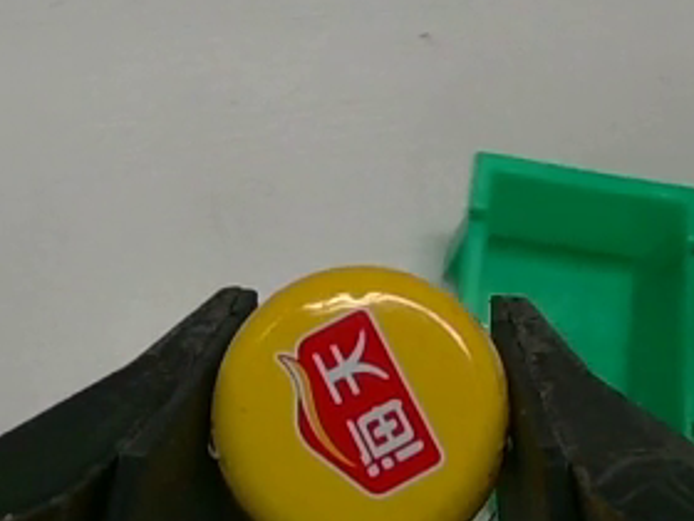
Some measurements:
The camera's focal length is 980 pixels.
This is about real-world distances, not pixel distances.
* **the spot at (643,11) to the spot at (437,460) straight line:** 56.9 cm
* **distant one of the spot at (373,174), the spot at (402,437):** the spot at (373,174)
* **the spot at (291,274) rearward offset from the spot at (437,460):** 43.3 cm
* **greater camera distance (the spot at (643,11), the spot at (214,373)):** the spot at (643,11)
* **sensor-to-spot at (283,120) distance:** 56.6 cm
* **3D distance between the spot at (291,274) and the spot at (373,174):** 7.6 cm
